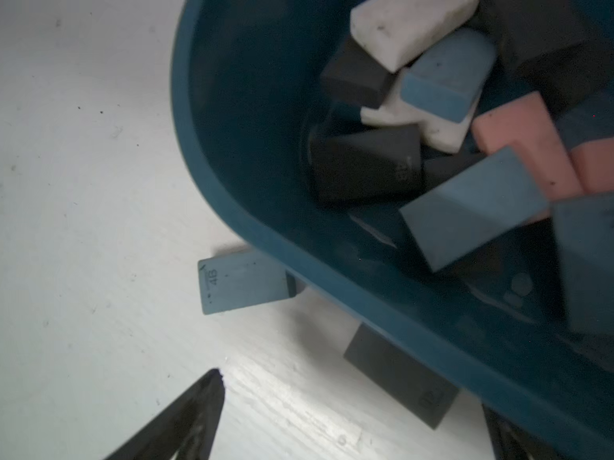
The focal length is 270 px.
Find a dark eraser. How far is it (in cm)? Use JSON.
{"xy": [356, 79], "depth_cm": 10.1}
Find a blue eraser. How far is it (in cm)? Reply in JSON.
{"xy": [443, 82], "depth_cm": 9.4}
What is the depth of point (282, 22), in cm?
9.4
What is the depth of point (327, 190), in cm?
11.4
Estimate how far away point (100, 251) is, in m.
0.151
